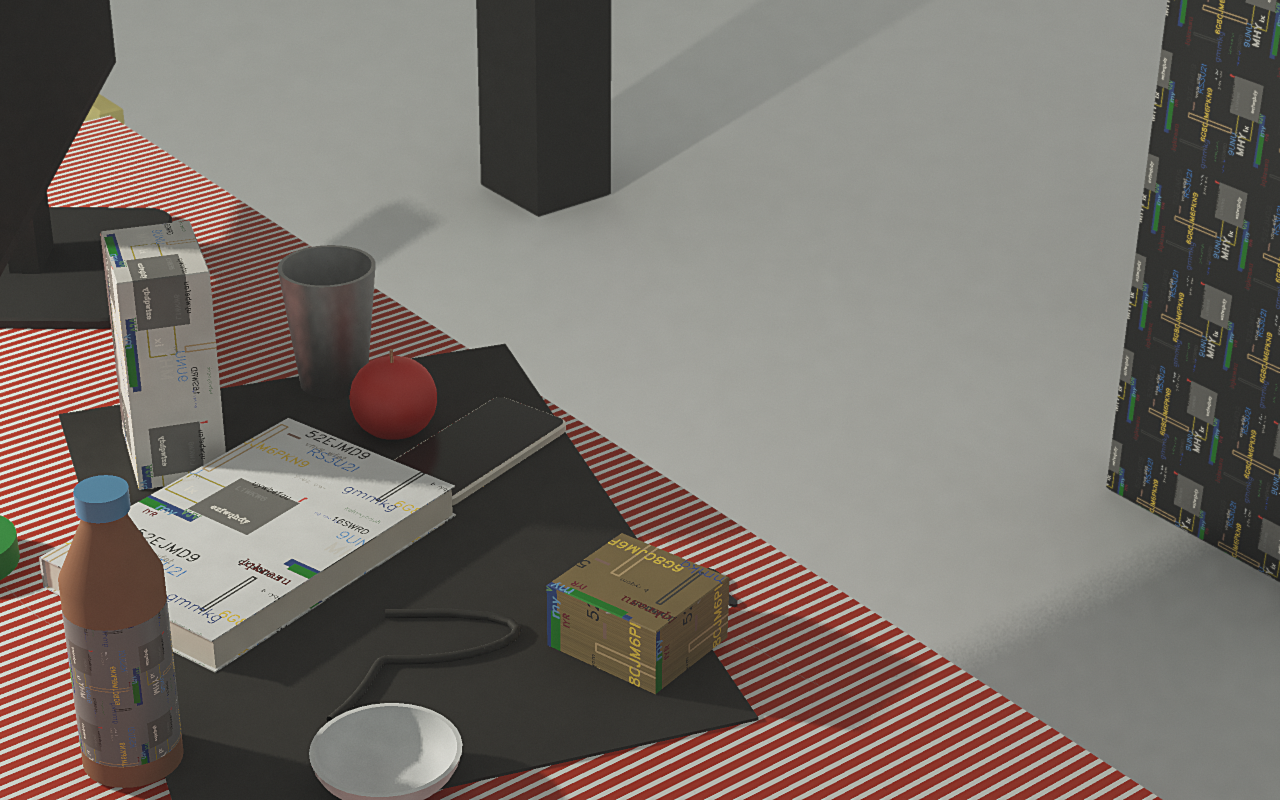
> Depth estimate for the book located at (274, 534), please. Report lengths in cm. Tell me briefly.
Looks like 153 cm.
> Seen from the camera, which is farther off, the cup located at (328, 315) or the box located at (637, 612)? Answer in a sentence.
The farther one is the cup.
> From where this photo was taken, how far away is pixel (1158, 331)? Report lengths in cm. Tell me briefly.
321 cm, roughly.
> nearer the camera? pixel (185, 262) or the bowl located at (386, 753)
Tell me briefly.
The bowl located at (386, 753).
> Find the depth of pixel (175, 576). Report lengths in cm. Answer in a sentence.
Pixel (175, 576) sits about 149 cm away.
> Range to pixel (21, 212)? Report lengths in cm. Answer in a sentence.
The depth is 182 cm.
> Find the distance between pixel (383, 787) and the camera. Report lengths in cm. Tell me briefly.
133 cm.
